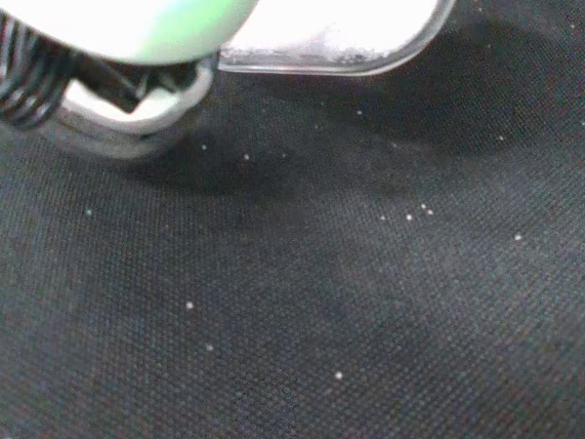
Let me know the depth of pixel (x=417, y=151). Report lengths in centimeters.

The camera is 10.9 cm from pixel (x=417, y=151).

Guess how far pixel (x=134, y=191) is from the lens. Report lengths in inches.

Approximately 4.3 in.

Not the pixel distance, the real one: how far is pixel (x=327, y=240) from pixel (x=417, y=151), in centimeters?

Roughly 2.6 cm.

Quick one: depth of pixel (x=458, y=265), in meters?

Approximately 0.090 m.

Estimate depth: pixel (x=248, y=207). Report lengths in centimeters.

Maybe 10.3 cm.

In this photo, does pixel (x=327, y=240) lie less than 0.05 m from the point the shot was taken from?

No.

